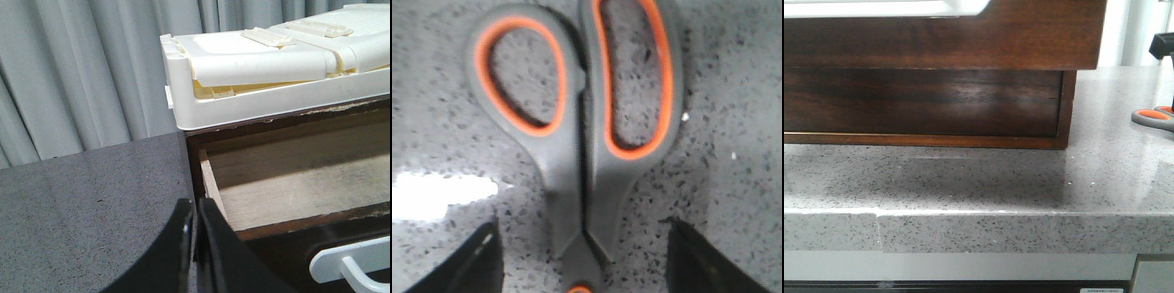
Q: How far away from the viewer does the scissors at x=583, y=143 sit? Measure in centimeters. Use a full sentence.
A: The camera is separated from the scissors at x=583, y=143 by 14.3 cm.
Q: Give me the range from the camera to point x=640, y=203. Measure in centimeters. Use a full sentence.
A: By my estimate, point x=640, y=203 is 15.2 cm from the camera.
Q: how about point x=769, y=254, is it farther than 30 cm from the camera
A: no
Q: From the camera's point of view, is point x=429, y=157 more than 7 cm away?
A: yes
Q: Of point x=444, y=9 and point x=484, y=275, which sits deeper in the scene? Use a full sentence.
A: In terms of distance to the camera, between point x=444, y=9 and point x=484, y=275 the larger belongs to point x=444, y=9.
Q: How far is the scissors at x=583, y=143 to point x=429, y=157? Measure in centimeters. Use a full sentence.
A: The distance from the scissors at x=583, y=143 to point x=429, y=157 is 5.8 cm.
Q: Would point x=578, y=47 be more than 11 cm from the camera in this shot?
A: yes
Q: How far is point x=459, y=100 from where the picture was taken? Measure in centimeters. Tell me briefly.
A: Point x=459, y=100 lies at roughly 14.7 cm from the camera.
